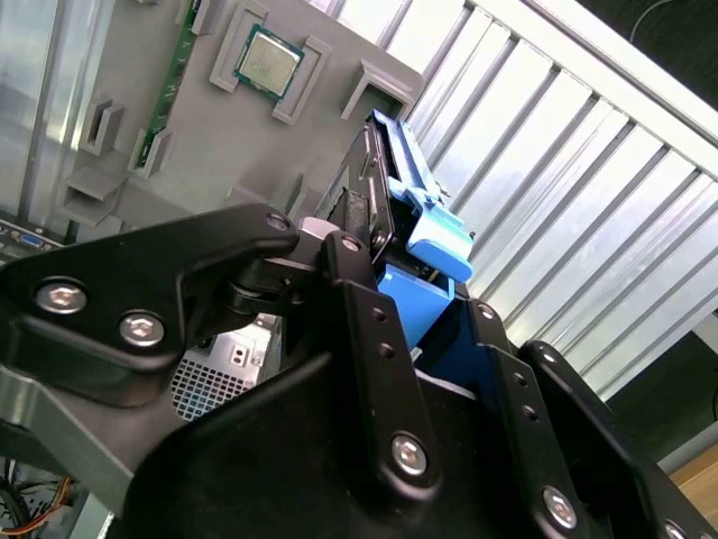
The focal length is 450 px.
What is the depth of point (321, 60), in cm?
30.1
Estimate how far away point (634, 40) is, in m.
1.076
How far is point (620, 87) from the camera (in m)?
0.333
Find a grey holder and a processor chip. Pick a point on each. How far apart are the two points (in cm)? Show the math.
Grey holder: at (93, 190), depth ≈ 31.8 cm
Processor chip: at (270, 61), depth ≈ 29.8 cm
Difference across the image ≈ 15.6 cm
Depth difference = 31.8 − 29.8 = 2.0 cm
Straight-line distance = √(difference across the image² + depth difference²) = √(15.6² + 2.0²) = 15.7 cm
